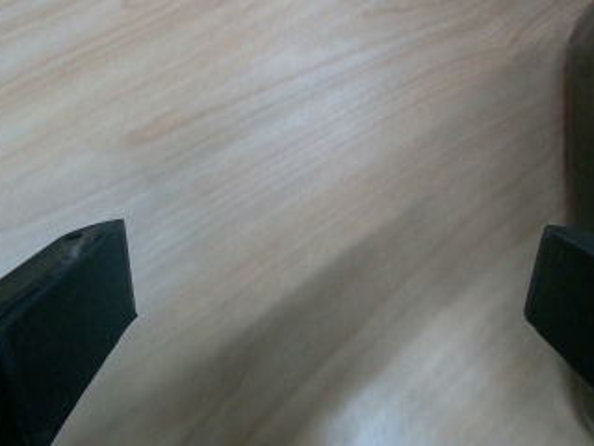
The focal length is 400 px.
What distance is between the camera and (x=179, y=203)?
0.14m

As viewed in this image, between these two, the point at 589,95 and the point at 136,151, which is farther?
the point at 589,95

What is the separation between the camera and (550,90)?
0.18 metres

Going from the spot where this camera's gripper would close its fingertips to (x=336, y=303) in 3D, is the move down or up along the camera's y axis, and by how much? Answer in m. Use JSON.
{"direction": "down", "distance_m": 0.021}

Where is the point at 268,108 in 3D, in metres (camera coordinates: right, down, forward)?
(-0.012, -0.045, 0.160)

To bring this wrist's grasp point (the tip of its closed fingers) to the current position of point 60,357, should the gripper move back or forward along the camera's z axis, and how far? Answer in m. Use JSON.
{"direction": "back", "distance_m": 0.046}

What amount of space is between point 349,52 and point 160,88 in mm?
81

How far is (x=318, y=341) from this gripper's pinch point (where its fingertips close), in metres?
0.04

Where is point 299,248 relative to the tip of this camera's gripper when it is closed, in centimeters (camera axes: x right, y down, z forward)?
(-0.7, 0.1, 3.1)

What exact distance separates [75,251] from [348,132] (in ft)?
0.38

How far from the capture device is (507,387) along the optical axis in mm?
140

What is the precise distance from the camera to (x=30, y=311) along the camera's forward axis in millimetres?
60

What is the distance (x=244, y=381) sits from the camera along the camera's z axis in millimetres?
129

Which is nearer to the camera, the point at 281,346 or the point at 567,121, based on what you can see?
the point at 281,346

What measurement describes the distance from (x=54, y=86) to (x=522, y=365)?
0.20 metres

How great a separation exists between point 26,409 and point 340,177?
0.12m

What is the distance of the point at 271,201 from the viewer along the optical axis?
0.488ft

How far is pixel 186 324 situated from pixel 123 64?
4.10 inches

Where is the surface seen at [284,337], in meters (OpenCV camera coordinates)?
(-0.004, 0.038, 0.135)

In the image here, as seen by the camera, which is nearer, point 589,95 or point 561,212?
point 561,212

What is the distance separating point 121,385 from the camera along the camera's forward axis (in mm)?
124

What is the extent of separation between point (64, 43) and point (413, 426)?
0.19 metres

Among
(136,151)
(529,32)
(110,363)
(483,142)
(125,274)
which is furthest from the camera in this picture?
(529,32)

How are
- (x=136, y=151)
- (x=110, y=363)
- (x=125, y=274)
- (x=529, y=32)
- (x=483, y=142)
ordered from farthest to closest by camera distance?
1. (x=529, y=32)
2. (x=483, y=142)
3. (x=136, y=151)
4. (x=110, y=363)
5. (x=125, y=274)

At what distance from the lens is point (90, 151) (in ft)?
0.47

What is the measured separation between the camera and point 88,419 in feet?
0.39

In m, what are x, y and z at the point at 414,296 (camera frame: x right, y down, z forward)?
(0.042, 0.026, 0.145)
